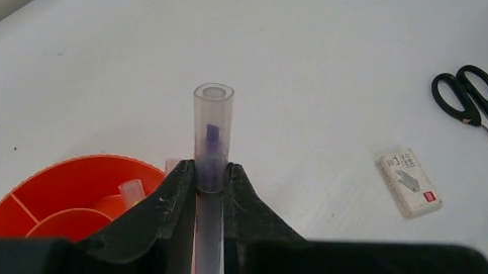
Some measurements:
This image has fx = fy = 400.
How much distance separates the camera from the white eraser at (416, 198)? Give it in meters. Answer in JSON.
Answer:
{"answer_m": 0.325}
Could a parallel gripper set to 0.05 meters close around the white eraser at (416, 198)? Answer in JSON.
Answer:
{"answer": true}
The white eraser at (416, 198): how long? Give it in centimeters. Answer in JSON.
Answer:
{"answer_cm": 5.7}
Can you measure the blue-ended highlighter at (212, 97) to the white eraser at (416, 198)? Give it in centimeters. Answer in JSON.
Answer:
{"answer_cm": 26.1}
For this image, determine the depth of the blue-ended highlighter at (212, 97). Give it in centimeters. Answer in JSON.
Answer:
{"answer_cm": 13.5}
